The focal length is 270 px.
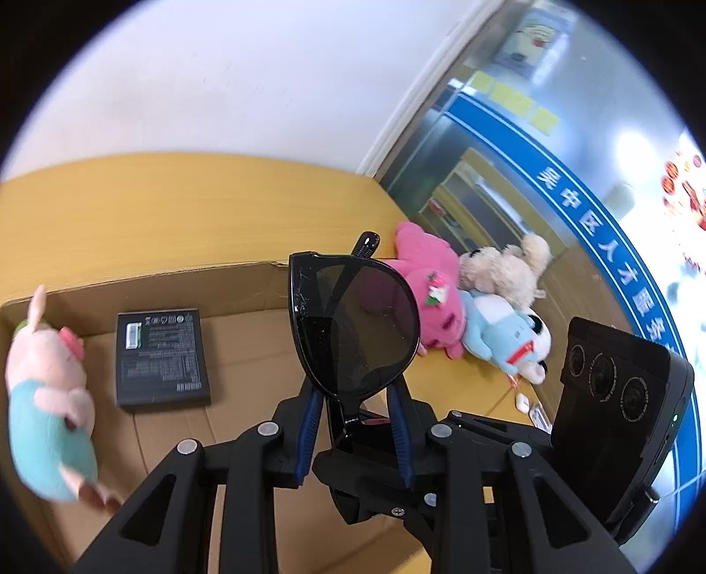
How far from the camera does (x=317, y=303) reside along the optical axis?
0.089 metres

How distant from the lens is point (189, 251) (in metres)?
0.330

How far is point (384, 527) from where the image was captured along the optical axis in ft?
0.766

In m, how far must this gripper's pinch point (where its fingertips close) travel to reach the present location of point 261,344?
0.213

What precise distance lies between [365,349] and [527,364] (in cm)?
57.9

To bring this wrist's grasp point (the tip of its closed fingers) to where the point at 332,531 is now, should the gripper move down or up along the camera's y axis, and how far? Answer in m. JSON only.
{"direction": "down", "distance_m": 0.207}

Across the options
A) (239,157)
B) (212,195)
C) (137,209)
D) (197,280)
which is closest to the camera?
(197,280)

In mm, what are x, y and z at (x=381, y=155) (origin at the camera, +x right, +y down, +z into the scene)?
(77, -473, 774)

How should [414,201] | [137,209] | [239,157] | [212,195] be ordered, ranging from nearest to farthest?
[137,209], [212,195], [239,157], [414,201]

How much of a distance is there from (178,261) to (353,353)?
34.0cm

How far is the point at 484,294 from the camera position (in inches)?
20.04

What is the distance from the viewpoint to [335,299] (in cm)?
9.0

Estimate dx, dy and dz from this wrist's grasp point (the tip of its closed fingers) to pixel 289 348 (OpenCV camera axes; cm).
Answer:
(-8.4, 2.1, 19.5)

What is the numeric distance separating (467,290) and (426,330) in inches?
8.96

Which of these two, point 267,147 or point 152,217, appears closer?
point 152,217

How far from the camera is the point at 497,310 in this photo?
0.469 m

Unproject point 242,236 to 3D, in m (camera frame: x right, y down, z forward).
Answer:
(-0.184, -0.107, 0.399)

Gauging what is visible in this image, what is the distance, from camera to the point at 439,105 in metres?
0.650

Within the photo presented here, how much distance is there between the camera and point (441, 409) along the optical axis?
39.2 centimetres

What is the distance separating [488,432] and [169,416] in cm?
27.3

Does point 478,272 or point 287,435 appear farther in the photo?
point 478,272

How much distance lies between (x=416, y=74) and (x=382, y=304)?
82.7 centimetres

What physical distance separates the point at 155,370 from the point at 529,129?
877mm

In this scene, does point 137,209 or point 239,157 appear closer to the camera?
point 137,209

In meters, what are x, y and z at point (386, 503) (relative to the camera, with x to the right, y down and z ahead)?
(0.011, 0.074, 0.079)

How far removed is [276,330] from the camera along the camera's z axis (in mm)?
330

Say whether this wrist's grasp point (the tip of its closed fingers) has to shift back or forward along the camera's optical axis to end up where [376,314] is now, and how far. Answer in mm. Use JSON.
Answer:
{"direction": "back", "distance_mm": 38}
